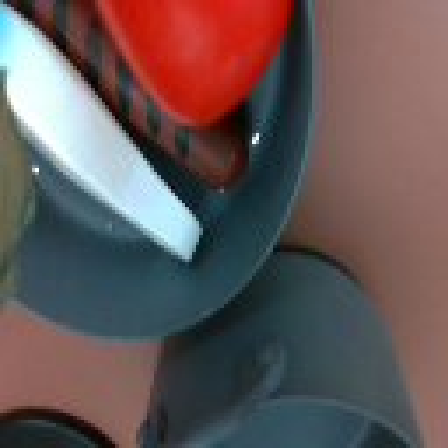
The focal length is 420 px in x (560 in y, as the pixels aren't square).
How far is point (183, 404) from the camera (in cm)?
14.5
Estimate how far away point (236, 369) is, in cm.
13.9
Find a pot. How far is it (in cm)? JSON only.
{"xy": [281, 393], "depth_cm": 13.0}
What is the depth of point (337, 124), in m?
0.160
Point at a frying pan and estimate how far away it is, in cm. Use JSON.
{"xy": [264, 229], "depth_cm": 13.8}
